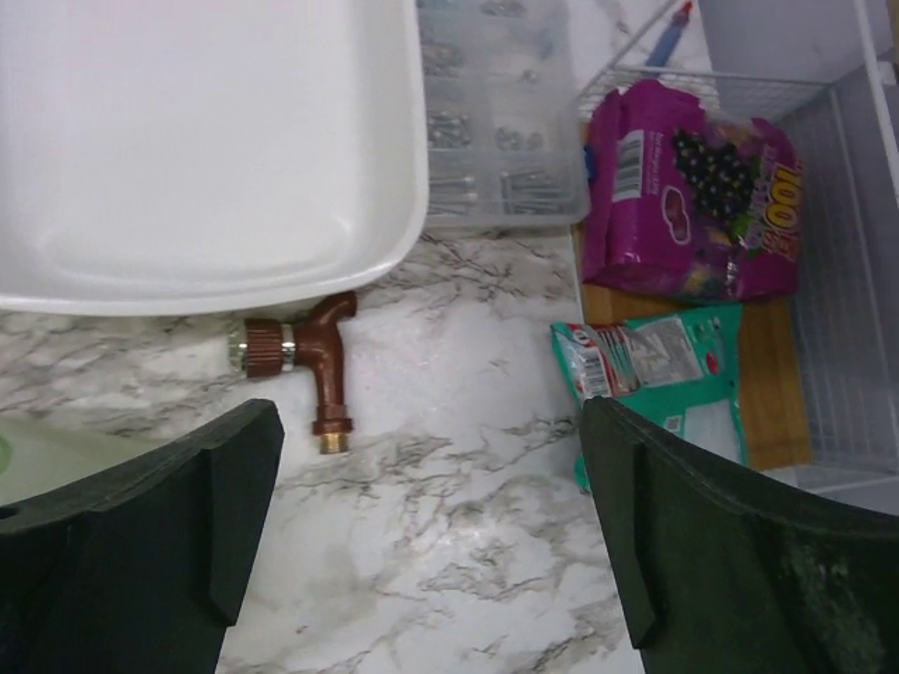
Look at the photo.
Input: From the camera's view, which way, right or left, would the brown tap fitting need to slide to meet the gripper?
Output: right
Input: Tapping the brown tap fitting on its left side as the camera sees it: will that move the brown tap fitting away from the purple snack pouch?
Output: no
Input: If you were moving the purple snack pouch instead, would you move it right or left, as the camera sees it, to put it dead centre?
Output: left
